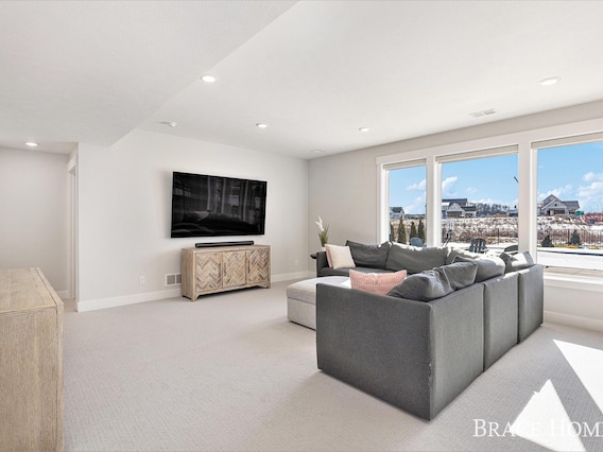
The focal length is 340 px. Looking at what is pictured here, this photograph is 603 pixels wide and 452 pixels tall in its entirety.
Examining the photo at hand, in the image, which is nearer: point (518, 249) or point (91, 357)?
point (91, 357)

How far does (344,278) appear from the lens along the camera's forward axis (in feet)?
14.2

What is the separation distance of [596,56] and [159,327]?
4.74 metres

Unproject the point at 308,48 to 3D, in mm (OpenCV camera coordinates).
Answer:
(51, -1317, 2520)

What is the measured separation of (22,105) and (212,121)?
6.42ft

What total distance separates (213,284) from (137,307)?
1.08 meters

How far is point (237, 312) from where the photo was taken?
4387mm

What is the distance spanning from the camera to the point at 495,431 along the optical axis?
1.95 meters

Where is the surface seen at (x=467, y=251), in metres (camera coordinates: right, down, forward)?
(2.17, 0.34, 4.46)

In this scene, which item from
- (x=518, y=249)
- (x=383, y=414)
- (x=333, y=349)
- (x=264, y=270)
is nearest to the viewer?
(x=383, y=414)

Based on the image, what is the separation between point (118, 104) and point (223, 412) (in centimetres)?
259

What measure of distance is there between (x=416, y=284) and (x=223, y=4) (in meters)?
1.85

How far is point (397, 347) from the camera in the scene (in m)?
2.14

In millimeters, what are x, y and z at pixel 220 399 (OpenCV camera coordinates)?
(-546, 1167, 2282)

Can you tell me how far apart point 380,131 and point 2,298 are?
446 centimetres

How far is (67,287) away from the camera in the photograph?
17.3ft

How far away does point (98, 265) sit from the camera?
4.58 m

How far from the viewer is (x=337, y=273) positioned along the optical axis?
508 centimetres

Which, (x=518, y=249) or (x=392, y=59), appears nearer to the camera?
(x=392, y=59)

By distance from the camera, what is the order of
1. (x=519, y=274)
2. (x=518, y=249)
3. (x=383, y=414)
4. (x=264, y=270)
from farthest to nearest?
1. (x=264, y=270)
2. (x=518, y=249)
3. (x=519, y=274)
4. (x=383, y=414)

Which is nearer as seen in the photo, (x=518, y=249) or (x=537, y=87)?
(x=537, y=87)

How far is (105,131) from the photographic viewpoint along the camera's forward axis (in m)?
3.78

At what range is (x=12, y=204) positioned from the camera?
15.7 feet
